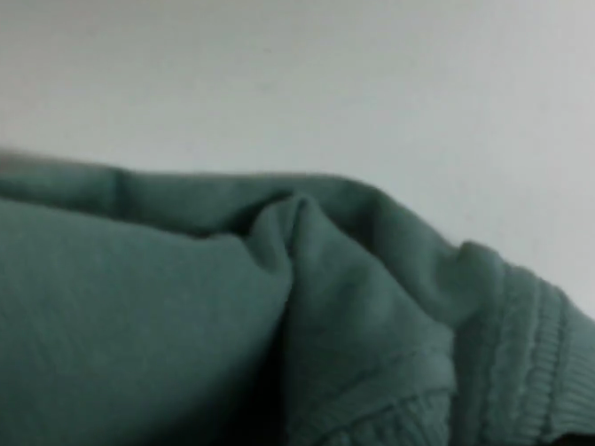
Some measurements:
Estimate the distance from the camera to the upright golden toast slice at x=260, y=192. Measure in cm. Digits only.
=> Upright golden toast slice not found
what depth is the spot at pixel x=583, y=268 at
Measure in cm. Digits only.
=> 11.2
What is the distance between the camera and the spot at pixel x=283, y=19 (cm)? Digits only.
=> 10.3
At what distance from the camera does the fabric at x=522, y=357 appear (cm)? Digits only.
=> 8.9
